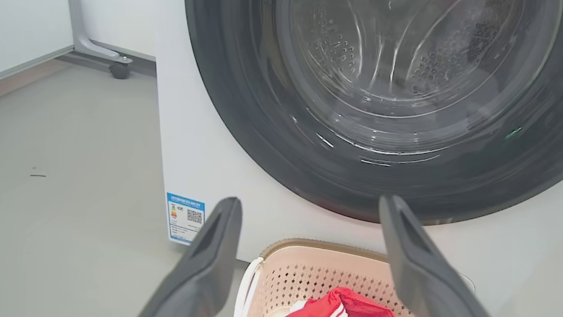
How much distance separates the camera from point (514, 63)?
Looks like 14.0 inches.

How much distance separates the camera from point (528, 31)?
Looks like 13.3 inches.

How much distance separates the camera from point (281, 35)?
Looks like 15.6 inches.

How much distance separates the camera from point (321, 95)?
Looks like 17.1 inches.

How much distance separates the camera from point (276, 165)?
Looks like 17.4 inches.

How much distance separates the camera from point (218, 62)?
Looks like 15.4 inches.

